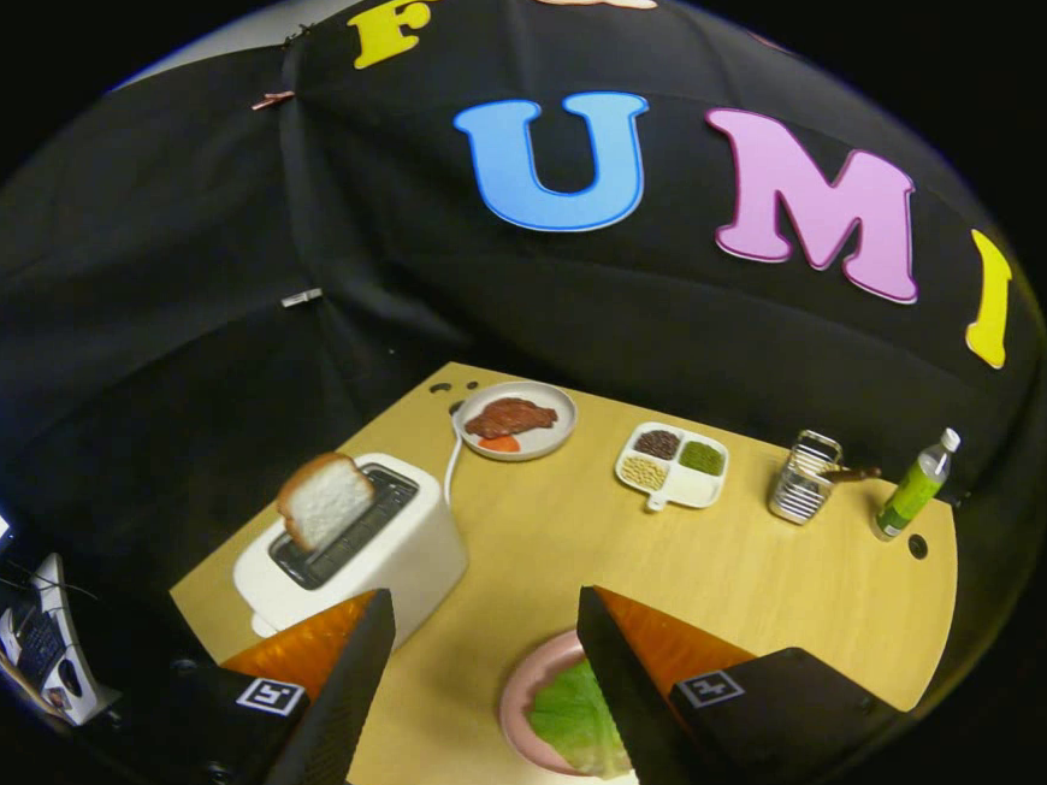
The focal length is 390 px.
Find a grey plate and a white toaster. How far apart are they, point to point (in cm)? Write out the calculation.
Grey plate: pixel (551, 443), depth ≈ 58.3 cm
White toaster: pixel (416, 553), depth ≈ 33.8 cm
Difference in the image plane ≈ 19.4 cm
Depth difference = 58.3 - 33.8 = 24.5 cm
Distance = √(difference in the image plane² + depth difference²) = √(19.4² + 24.5²) = 31.3 cm
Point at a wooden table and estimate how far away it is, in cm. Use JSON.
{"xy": [790, 596], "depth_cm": 33.1}
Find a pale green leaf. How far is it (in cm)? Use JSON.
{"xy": [573, 719], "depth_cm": 26.2}
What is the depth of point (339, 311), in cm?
88.3
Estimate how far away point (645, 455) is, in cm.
54.5
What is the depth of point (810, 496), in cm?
39.0
